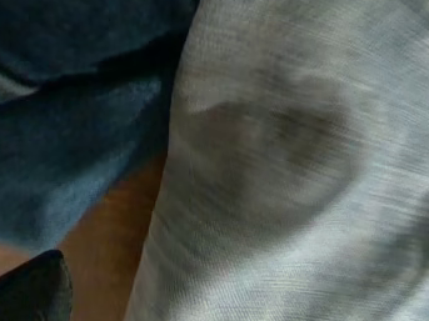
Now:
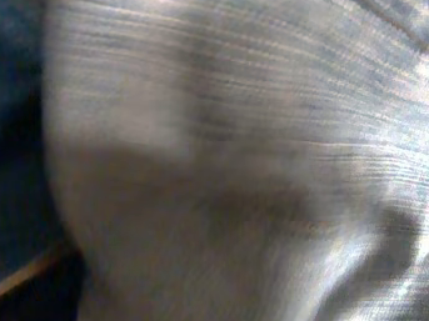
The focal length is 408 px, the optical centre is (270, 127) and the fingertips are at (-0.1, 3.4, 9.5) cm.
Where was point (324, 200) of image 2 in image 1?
[356, 123]
